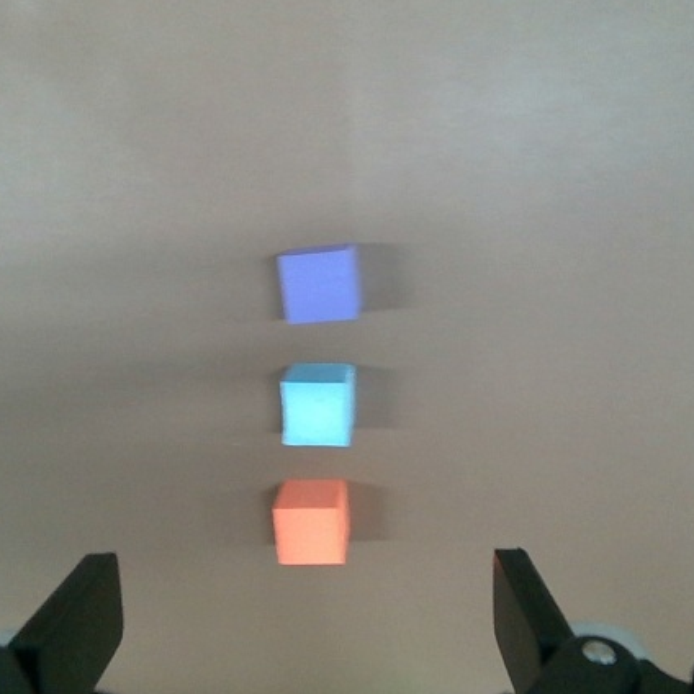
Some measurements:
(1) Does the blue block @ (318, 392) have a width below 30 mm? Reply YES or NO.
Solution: NO
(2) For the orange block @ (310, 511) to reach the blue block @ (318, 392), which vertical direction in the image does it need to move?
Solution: up
